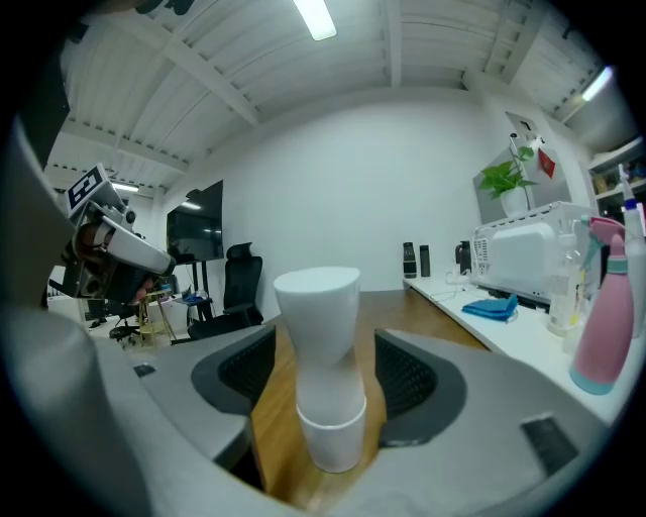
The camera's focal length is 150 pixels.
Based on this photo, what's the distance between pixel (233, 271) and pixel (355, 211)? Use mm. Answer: 1297 mm
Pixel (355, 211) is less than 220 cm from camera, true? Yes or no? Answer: yes
